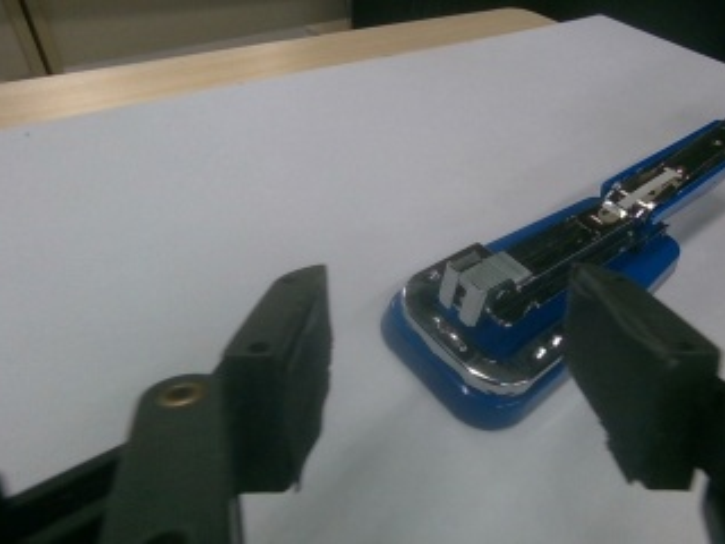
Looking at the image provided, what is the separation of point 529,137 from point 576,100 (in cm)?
7.5

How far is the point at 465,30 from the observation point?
1.490 ft

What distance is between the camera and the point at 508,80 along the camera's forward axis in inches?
13.41

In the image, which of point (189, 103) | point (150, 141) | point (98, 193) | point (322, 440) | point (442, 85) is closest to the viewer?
point (322, 440)

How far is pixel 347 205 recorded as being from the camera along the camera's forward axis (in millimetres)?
223

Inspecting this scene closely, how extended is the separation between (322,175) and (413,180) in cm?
4.4

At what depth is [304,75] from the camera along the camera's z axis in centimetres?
31.5

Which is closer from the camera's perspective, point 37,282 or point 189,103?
point 37,282

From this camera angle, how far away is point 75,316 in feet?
0.556

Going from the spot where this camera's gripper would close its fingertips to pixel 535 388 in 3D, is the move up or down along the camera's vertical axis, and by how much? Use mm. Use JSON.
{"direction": "down", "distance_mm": 28}

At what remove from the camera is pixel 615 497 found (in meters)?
0.134

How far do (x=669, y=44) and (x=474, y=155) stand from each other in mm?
325

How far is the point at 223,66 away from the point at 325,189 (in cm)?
19.0

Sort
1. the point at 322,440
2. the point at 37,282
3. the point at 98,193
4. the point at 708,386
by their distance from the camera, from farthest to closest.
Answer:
the point at 98,193 > the point at 37,282 > the point at 322,440 > the point at 708,386

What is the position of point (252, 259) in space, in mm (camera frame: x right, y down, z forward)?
(-42, -5, 194)

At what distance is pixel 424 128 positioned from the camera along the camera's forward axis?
280 millimetres

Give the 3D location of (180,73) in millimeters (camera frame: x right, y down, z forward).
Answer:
(-124, -136, 348)

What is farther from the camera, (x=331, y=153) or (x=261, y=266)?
(x=331, y=153)

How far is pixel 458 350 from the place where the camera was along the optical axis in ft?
0.485

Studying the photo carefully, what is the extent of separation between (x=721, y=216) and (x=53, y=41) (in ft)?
4.594

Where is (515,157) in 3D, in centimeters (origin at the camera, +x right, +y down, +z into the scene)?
(8.4, -6.3, 26.5)

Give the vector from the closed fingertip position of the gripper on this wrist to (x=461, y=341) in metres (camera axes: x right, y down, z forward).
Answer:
(0.012, 0.014, 0.037)

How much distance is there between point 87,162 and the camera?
9.07 inches

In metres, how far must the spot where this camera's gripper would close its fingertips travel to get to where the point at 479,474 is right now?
0.058

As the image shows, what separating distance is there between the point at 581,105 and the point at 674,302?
0.183 metres

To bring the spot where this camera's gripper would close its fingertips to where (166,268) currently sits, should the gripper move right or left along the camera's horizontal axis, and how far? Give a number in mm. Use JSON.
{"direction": "left", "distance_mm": 91}

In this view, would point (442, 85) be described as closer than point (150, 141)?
No
